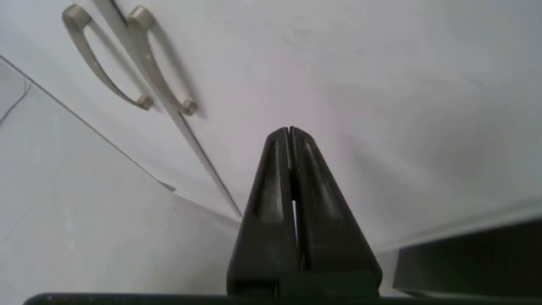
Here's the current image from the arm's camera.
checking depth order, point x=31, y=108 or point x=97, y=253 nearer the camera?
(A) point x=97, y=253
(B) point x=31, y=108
(A) point x=97, y=253
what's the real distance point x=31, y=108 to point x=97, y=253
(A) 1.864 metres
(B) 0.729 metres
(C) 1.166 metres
(B) 0.729 metres
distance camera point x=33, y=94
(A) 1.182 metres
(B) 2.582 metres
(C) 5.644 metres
(A) 1.182 metres
